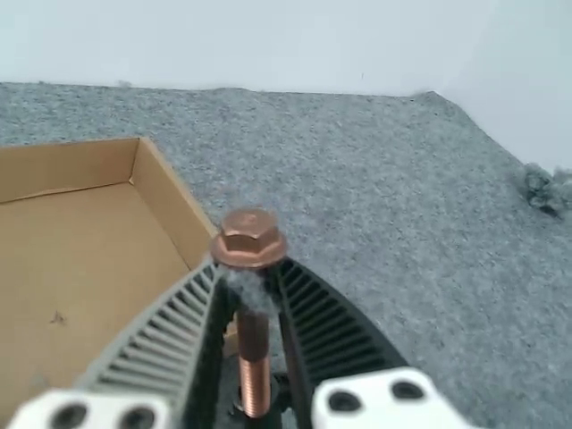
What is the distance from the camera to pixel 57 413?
7.0 centimetres

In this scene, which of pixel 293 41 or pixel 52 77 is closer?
pixel 52 77

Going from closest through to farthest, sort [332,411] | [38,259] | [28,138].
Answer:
[332,411] → [38,259] → [28,138]

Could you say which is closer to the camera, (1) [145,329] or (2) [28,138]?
(1) [145,329]

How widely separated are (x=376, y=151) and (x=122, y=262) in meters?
0.31

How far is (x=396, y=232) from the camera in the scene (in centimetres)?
35.3

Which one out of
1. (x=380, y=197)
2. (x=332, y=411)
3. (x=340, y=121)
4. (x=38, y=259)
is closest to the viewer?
(x=332, y=411)

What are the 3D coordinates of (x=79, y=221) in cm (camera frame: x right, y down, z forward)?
(-13.6, 0.3, 26.6)

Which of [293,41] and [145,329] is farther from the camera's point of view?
[293,41]

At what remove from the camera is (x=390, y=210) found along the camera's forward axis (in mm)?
376

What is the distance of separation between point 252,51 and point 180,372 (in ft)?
1.36

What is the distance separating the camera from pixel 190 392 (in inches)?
3.10

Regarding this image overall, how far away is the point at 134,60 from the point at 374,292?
30.3cm

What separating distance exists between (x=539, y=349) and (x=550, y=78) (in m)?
0.41

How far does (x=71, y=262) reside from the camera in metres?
0.24

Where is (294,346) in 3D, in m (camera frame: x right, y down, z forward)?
(0.002, 0.030, 0.093)

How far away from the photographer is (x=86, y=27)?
345mm

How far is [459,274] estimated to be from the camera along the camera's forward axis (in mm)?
338

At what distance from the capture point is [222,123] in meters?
0.40

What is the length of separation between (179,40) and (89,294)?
0.876ft

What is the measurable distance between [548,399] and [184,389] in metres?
0.29

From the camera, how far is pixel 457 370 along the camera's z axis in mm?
264

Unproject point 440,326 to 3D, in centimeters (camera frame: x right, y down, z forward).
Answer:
(10.9, 7.8, 28.7)
